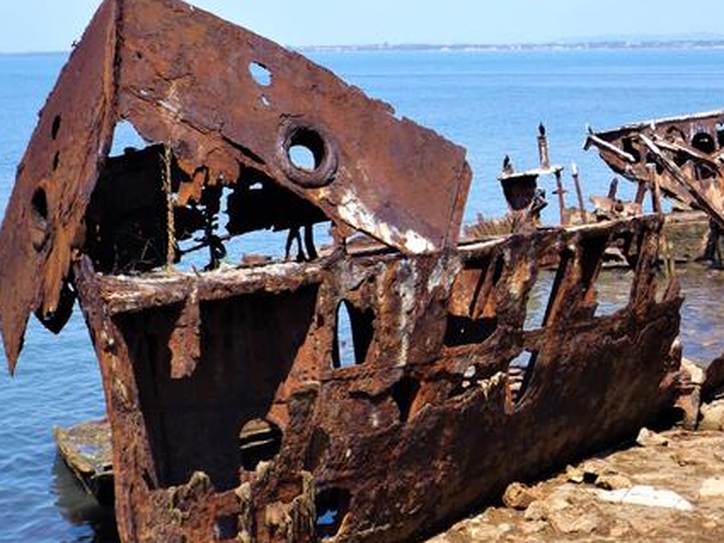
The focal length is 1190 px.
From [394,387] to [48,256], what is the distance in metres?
1.96

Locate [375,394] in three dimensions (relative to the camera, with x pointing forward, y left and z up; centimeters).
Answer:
(647, -7, -66)

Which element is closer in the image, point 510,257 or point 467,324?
point 510,257

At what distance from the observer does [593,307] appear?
7.80m

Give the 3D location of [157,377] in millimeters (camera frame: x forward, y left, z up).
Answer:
(6882, 1165, -603)

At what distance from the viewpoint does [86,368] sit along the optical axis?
49.5ft

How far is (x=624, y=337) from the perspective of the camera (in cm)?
825

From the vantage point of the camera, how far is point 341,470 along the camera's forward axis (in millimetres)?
6435

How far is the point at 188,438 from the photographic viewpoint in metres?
7.37

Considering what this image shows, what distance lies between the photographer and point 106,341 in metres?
5.60

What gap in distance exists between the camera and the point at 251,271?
6.11 m

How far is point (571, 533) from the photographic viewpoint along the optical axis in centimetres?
722

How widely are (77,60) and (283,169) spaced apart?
1.36 meters

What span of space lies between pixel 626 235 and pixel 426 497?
2415 mm

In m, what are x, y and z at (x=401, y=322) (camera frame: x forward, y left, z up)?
(6.48, -0.21, -0.28)

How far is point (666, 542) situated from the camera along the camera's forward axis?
23.0ft

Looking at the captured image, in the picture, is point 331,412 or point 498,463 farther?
point 498,463

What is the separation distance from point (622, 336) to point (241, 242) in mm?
13708

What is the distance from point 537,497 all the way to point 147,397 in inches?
105

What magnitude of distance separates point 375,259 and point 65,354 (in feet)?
34.0
